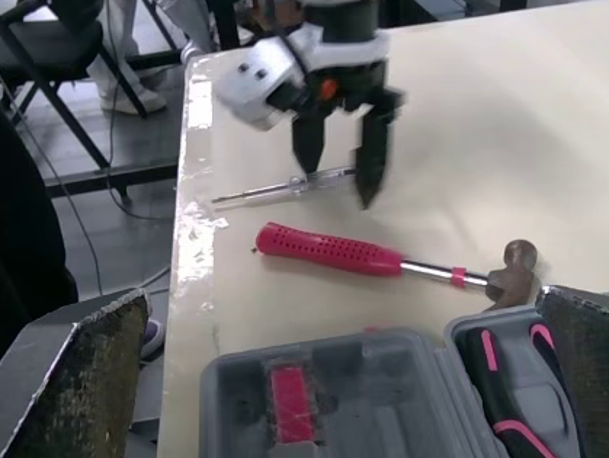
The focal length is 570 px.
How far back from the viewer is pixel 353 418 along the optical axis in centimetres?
27.0

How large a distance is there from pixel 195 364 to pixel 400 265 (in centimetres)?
13.6

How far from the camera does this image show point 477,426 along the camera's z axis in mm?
249

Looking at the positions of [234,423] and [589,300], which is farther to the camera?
[234,423]

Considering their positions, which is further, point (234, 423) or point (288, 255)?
point (288, 255)

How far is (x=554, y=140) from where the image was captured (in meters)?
0.475

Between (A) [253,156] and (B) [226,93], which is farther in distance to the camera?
(A) [253,156]

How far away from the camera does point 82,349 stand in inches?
2.73

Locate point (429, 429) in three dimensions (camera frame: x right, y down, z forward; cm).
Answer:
(5.7, 9.2, 25.7)

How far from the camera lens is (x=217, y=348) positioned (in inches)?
12.98

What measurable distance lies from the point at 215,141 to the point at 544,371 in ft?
1.160

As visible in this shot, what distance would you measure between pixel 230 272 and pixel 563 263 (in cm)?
21.3

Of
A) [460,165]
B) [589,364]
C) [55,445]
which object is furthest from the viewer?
[460,165]

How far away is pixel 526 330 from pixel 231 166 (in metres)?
0.287

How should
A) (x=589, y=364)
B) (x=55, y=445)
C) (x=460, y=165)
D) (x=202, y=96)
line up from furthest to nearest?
(x=202, y=96) → (x=460, y=165) → (x=589, y=364) → (x=55, y=445)

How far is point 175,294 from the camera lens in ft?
1.229

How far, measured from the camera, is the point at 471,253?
1.221 ft

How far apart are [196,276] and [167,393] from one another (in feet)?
0.319

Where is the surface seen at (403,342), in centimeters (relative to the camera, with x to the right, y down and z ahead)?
(5.0, 5.8, 28.9)

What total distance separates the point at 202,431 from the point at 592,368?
0.713 feet

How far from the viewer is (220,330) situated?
1.120 ft

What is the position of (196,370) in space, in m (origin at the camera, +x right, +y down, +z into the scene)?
(-0.061, 0.080, 0.318)

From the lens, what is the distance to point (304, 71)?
1.170ft
